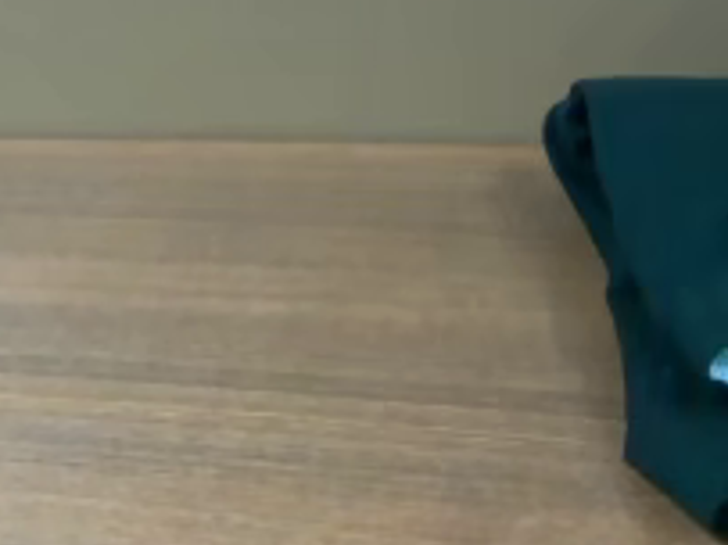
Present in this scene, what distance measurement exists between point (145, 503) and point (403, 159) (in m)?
0.280

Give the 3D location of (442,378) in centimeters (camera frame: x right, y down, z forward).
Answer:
(2.9, 3.9, 44.8)

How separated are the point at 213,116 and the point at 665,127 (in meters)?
0.264

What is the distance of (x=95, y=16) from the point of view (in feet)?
2.042

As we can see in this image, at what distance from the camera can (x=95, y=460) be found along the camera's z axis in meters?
0.415

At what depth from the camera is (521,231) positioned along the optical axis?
0.544m

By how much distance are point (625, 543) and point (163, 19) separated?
38.2 centimetres

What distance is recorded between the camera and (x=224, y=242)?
54.9 centimetres

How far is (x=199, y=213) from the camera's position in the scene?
576 millimetres

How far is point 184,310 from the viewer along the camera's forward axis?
0.499 metres

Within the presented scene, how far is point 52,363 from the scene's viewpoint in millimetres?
468

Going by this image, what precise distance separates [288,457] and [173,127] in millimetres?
296

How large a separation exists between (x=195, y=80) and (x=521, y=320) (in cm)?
25.6

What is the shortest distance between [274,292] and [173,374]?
0.222 ft

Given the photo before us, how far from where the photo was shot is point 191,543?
377 millimetres

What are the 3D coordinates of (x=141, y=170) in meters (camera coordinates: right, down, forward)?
(-0.121, -0.056, 0.627)

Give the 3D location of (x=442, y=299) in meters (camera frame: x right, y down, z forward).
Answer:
(0.033, 0.010, 0.497)

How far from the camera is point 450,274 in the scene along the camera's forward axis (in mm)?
515
